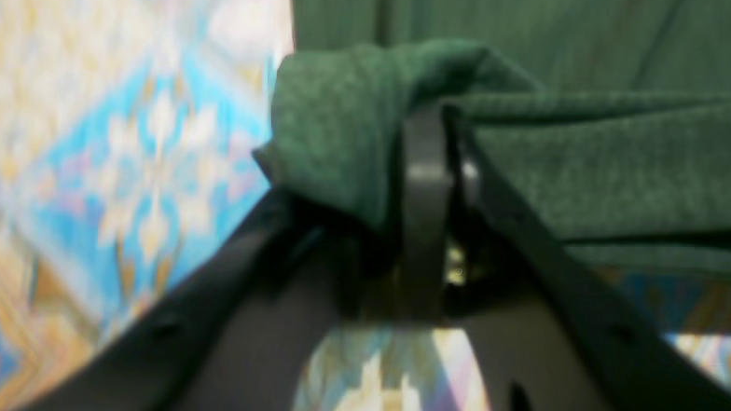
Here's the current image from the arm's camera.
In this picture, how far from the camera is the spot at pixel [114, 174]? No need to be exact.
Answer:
roughly 0.21 m
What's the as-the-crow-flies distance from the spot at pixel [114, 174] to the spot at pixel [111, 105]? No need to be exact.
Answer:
roughly 0.03 m
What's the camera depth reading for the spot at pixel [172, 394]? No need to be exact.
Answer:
roughly 0.06 m
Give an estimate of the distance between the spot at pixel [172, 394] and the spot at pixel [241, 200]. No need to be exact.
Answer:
roughly 0.15 m
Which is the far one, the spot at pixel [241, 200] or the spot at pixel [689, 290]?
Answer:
the spot at pixel [241, 200]
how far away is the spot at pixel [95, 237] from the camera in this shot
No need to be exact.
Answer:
roughly 0.21 m
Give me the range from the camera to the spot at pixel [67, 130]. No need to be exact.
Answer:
roughly 0.22 m
